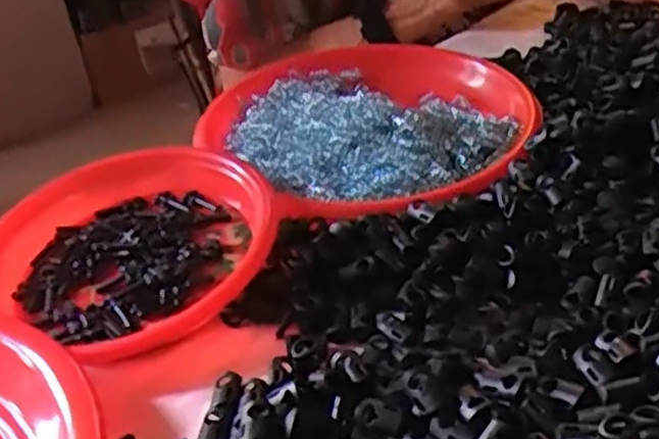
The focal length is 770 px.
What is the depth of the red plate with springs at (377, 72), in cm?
54.8
